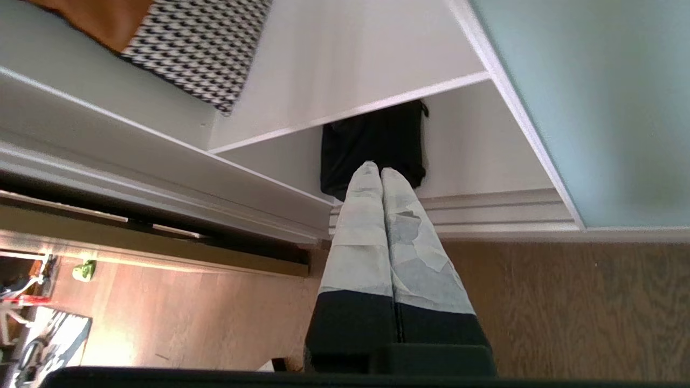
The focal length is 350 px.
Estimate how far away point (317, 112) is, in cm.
58.3
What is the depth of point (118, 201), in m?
0.787
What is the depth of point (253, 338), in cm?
129.7
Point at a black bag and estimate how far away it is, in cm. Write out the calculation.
Pixel: (377, 136)
Endpoints: (321, 161), (420, 142)
Span in pixels = √((420 − 321)² + (161 − 142)²) = 101 px
Physical span ≈ 30.7 cm
Depth = focal length × physical span / span in pixels = 350 × 30.7 / 101 = 106.4 cm
